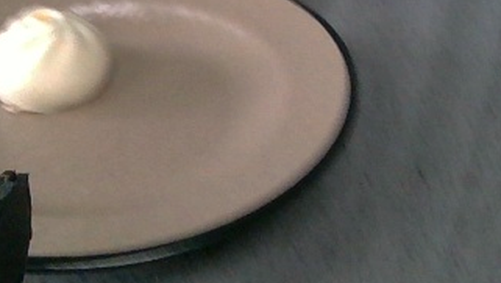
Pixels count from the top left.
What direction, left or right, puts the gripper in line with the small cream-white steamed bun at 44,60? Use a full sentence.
In the photo, the small cream-white steamed bun at 44,60 is found to the left of the gripper.
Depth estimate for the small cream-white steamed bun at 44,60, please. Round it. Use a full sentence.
Measured from the camera, the small cream-white steamed bun at 44,60 is 27 centimetres away.
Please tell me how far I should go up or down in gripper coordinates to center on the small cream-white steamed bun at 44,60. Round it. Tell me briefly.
Move 7 centimetres down.
